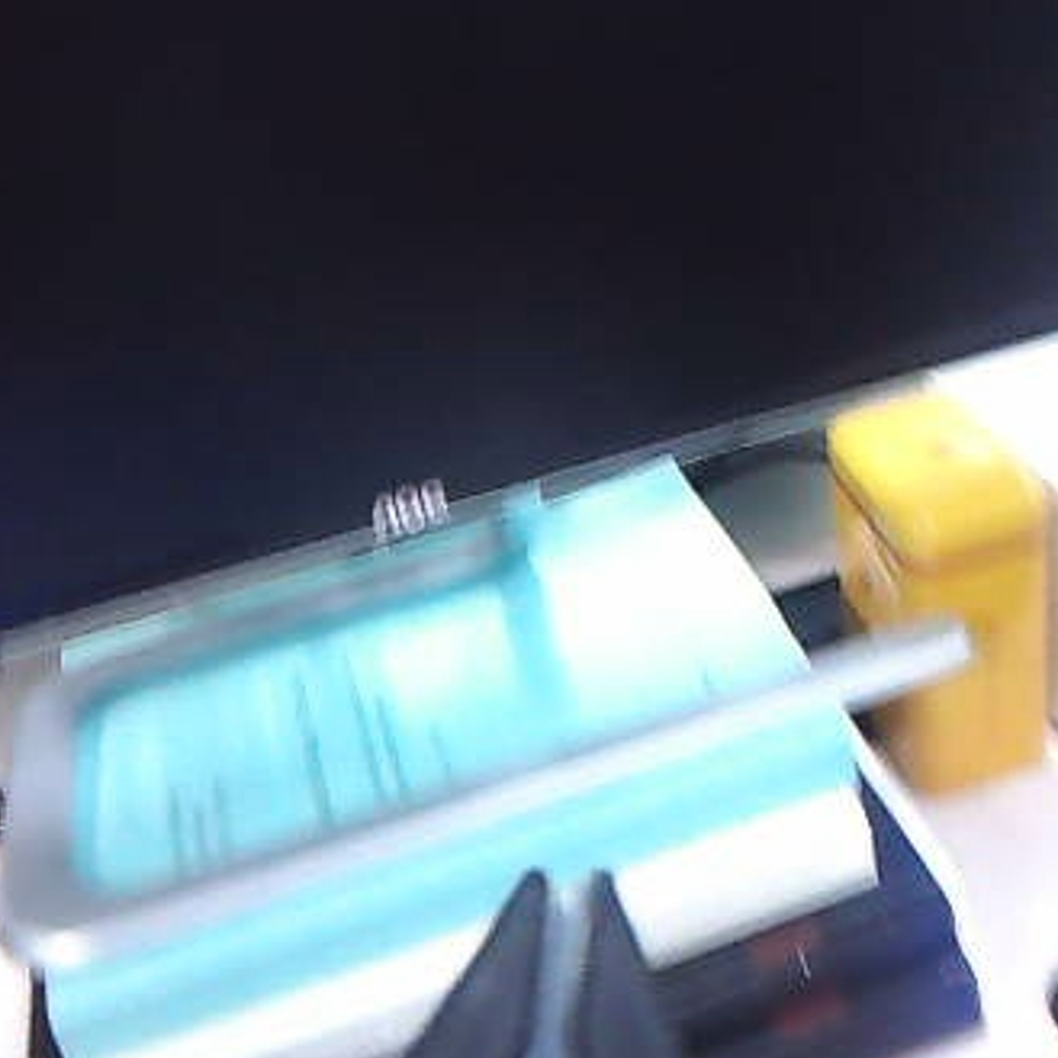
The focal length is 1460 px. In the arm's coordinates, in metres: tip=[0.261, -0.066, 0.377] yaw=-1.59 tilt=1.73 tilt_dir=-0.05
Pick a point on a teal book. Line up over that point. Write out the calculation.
Teal book: at (429, 747)
Spot straight below the gripper: below the picture
Gap right in the picture ≈ -0.123 m
Gap up in the picture ≈ 0.331 m
Picture right, in the arm's axes = (cos(yaw), sin(yaw)) = (cos(-1.59), sin(-1.59)) = (-0.019, -1.000)
Picture up, in the arm's axes = (-sin(yaw), cos(yaw)) = (1.000, -0.019)
Move = gap right · picture right + gap up · picture up = -0.123 · (-0.019, -1.000) + 0.331 · (1.000, -0.019) = (0.333, 0.117) m
New position = tip + move = (0.261, -0.066) + (0.333, 0.117) = (0.594, 0.051) m
Length of the move = √(0.333² + 0.117²) = 0.353 m
Lined up before moving (within 0.02 m)? 0.353 ≥ 0.02, so no
